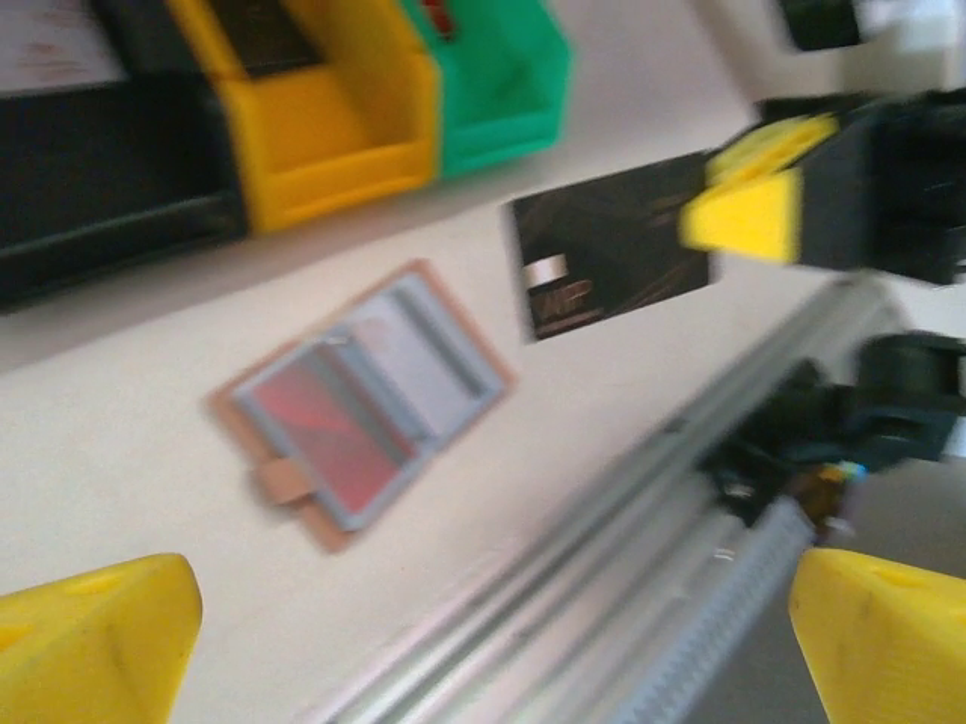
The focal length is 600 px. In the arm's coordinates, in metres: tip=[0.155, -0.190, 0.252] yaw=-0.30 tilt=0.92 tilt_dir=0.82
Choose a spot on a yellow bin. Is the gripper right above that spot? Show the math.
Yellow bin: pixel (337, 131)
Where the gripper would land: (252, 580)
Offset right in the picture ≈ 0.018 m
Offset up in the picture ≈ 0.271 m
Picture right, in the arm's axes = (cos(yaw), sin(yaw)) = (cos(-0.30), sin(-0.30)) = (0.955, -0.296)
Picture up, in the arm's axes = (-sin(yaw), cos(yaw)) = (0.296, 0.955)
Move = offset right × picture right + offset up × picture up = 0.018 × (0.955, -0.296) + 0.271 × (0.296, 0.955) = (0.097, 0.253) m
Target = tip + move = (0.155, -0.190) + (0.097, 0.253) = (0.252, 0.063) m
Length of the move = √(0.097² + 0.253²) = 0.271 m
Lined up (within 0.02 m)? 0.271 ≥ 0.02, so no
